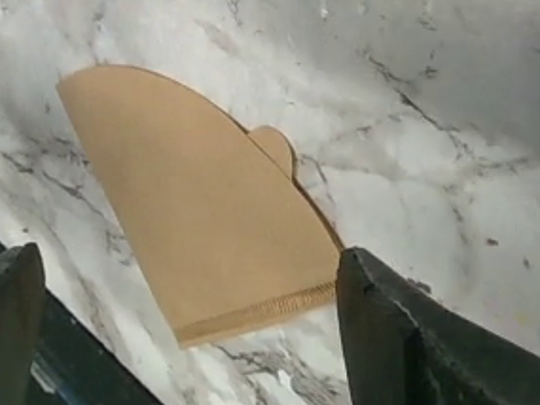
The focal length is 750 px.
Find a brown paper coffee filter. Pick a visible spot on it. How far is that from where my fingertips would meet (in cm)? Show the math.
Where the fingertips would meet: at (186, 263), depth ≈ 14.9 cm
Brown paper coffee filter: at (234, 246), depth ≈ 25.0 cm
Ahead = object depth - fingertip depth = 25.0 - 14.9 = 10.1 cm
Right of the fingertips ≈ 1.2 cm
Down from the fingertips ≈ 0.8 cm
Straight-line distance = √(ahead² + right² + down²) = √(10.1² + 1.2² + 0.8²) = 10.2 cm
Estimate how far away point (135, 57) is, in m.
0.258
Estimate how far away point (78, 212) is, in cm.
33.3
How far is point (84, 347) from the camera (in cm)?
38.1
